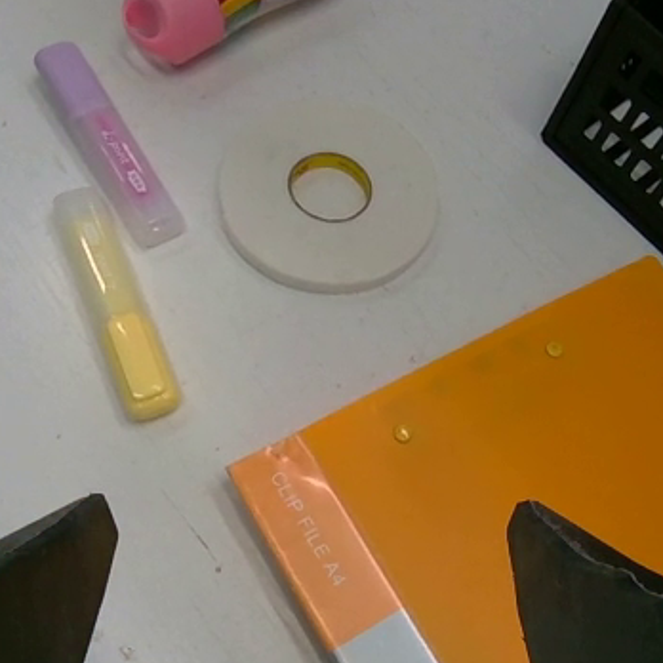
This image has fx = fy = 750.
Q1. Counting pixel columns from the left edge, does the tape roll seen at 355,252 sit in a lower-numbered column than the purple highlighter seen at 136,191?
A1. No

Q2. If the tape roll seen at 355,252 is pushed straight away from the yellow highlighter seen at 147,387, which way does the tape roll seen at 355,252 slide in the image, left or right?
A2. Right

